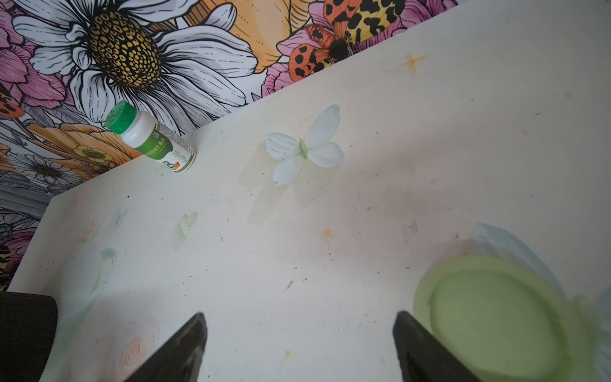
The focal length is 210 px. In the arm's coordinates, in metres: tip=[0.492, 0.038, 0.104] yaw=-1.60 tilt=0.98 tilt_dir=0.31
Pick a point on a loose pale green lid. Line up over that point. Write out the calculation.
Loose pale green lid: at (488, 317)
Going straight down, the gripper lands at: (352, 316)
Gap right in the picture ≈ 0.087 m
Gap up in the picture ≈ 0.002 m
Picture right, in the arm's axes = (cos(yaw), sin(yaw)) = (cos(-1.60), sin(-1.60)) = (-0.029, -1.000)
Picture up, in the arm's axes = (-sin(yaw), cos(yaw)) = (1.000, -0.029)
Move = gap right × picture right + gap up × picture up = 0.087 × (-0.029, -1.000) + 0.002 × (1.000, -0.029) = (-0.001, -0.087) m
New position = tip + move = (0.492, 0.038) + (-0.001, -0.087) = (0.491, -0.049) m
Distance to move = √((-0.001)² + (-0.087)²) = 0.087 m
Already lined up (within 0.02 m)? 0.087 ≥ 0.02, so no
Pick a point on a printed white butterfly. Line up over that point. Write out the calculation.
Printed white butterfly: at (305, 148)
Going straight down, the gripper lands at: (352, 316)
Gap right in the picture ≈ -0.042 m
Gap up in the picture ≈ 0.168 m
Picture right, in the arm's axes = (cos(yaw), sin(yaw)) = (cos(-1.60), sin(-1.60)) = (-0.029, -1.000)
Picture up, in the arm's axes = (-sin(yaw), cos(yaw)) = (1.000, -0.029)
Move = gap right × picture right + gap up × picture up = -0.042 × (-0.029, -1.000) + 0.168 × (1.000, -0.029) = (0.169, 0.037) m
New position = tip + move = (0.492, 0.038) + (0.169, 0.037) = (0.661, 0.075) m
Distance to move = √(0.169² + 0.037²) = 0.173 m
Already lined up (within 0.02 m)? 0.173 ≥ 0.02, so no
